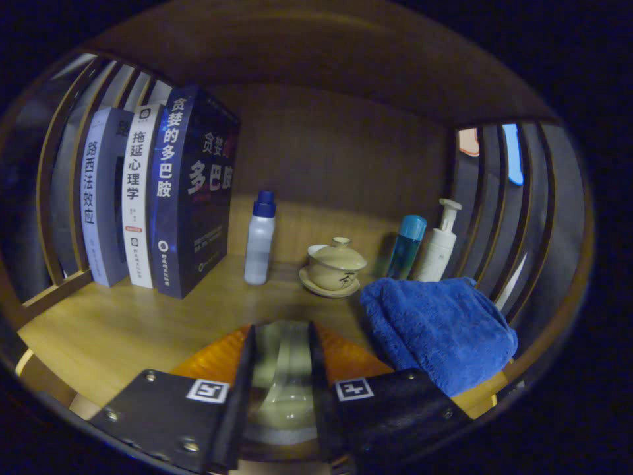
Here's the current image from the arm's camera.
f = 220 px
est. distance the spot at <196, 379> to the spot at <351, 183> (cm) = 34
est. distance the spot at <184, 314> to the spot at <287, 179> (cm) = 25
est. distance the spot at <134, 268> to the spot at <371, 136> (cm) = 40
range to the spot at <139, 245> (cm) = 17
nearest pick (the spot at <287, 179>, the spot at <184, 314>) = spot at <184, 314>
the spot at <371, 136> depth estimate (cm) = 32
